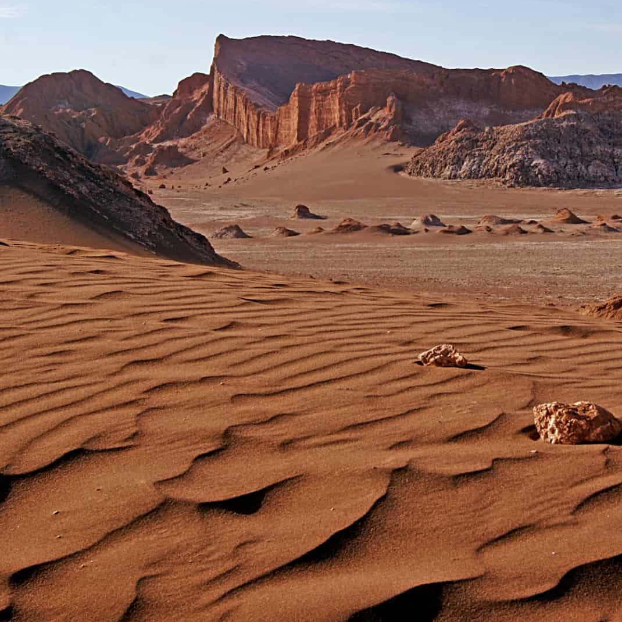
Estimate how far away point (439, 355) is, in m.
4.320
